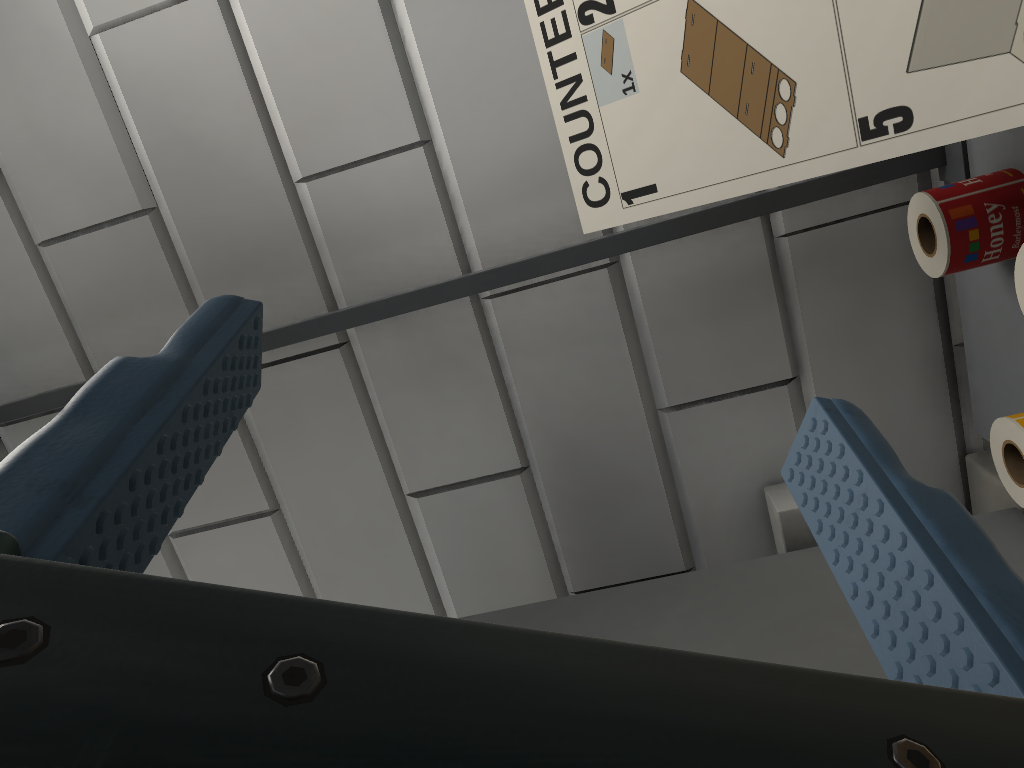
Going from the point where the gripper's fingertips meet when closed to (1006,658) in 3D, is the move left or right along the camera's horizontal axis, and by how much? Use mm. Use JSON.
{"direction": "right", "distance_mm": 57}

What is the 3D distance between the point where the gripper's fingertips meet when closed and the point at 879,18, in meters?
0.298

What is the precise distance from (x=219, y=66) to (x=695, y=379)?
0.475m

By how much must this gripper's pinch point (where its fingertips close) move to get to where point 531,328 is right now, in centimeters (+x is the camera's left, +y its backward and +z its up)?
(-1.2, -49.5, 5.0)

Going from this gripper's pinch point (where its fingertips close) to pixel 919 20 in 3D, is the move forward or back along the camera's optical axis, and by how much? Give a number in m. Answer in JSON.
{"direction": "forward", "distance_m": 0.177}

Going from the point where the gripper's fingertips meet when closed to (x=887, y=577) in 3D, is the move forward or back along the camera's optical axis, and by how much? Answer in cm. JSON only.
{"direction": "back", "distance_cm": 3.5}

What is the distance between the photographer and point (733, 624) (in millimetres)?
533

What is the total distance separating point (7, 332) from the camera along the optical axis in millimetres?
693

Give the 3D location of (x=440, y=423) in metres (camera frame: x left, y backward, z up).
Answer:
(0.065, -0.681, -0.036)

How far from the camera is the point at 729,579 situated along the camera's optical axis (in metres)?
0.586

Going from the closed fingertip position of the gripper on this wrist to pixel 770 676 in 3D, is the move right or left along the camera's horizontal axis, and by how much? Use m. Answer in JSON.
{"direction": "right", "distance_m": 0.018}

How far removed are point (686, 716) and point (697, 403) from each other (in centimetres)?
61.5

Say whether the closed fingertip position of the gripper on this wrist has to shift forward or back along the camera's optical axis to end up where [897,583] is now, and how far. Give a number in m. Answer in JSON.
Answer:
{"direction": "back", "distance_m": 0.038}

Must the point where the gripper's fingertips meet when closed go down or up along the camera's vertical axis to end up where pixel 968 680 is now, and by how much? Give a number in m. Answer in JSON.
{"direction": "down", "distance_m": 0.037}

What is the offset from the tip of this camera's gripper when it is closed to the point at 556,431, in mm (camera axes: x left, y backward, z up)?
(-35, -520, -41)

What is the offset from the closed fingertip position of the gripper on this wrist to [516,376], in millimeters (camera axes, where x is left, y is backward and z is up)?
(1, -509, 8)

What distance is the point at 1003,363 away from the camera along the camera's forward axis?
53.6cm

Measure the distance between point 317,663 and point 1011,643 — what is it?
89 millimetres

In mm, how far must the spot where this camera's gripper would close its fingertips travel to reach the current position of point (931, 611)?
78

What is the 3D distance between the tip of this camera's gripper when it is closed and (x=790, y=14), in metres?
0.302
